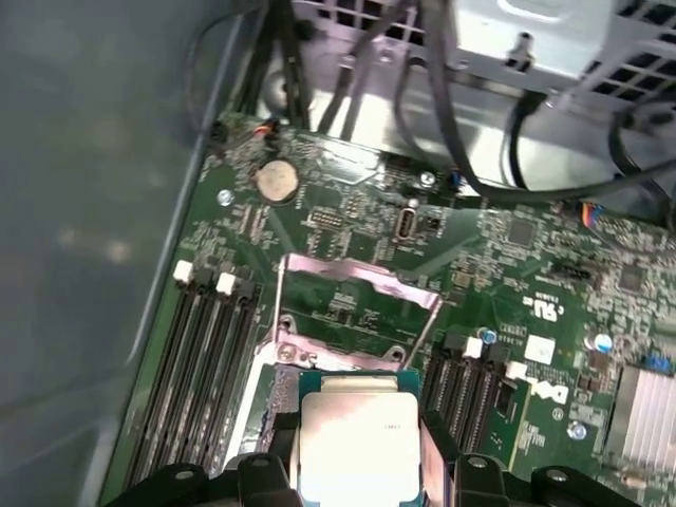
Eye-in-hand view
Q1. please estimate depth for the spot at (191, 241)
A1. 8.2 in

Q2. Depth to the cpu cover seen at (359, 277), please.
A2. 8.0 in

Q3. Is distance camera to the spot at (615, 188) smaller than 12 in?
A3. yes

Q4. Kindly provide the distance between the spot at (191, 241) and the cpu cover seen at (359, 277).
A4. 3.3 in

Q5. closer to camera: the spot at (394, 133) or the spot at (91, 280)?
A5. the spot at (91, 280)

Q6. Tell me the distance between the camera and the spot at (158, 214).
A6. 7.3 in

